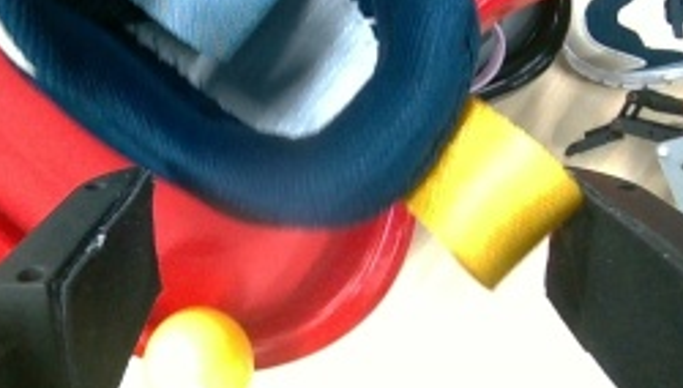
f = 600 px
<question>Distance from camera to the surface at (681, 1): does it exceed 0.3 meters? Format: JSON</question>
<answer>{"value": true}</answer>
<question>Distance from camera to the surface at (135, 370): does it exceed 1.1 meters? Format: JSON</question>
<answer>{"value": false}</answer>
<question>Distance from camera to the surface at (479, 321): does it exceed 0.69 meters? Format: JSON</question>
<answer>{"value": false}</answer>
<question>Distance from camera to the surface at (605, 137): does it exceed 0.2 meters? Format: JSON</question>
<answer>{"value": true}</answer>
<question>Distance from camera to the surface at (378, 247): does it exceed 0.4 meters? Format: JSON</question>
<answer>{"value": false}</answer>
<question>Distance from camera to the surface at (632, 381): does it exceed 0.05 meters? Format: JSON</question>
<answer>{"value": true}</answer>
